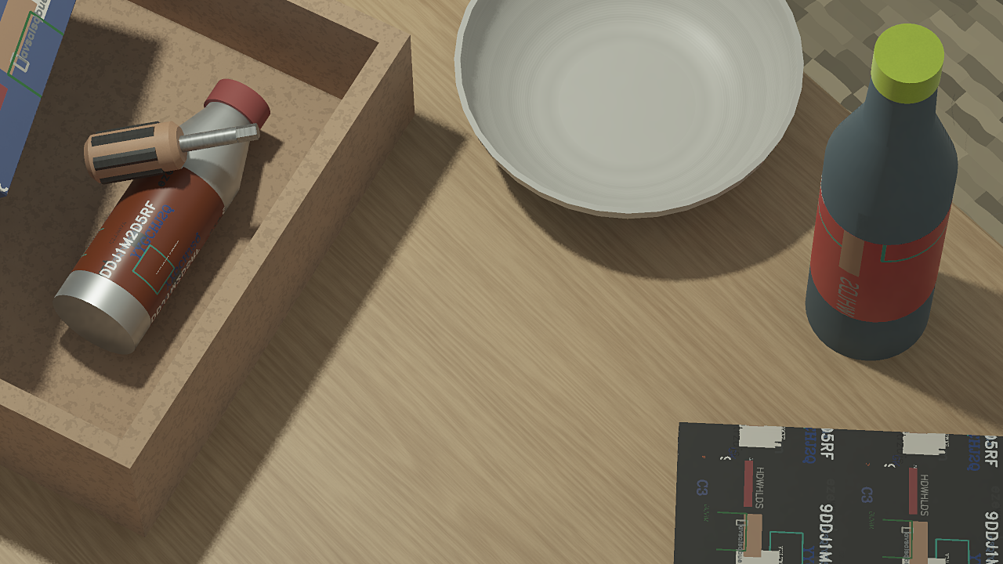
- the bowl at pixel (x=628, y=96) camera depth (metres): 1.87
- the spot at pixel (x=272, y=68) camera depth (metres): 1.88
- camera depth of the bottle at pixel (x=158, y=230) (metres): 1.79
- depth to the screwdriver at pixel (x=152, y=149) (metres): 1.78
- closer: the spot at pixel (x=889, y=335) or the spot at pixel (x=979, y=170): spot at pixel (x=889, y=335)
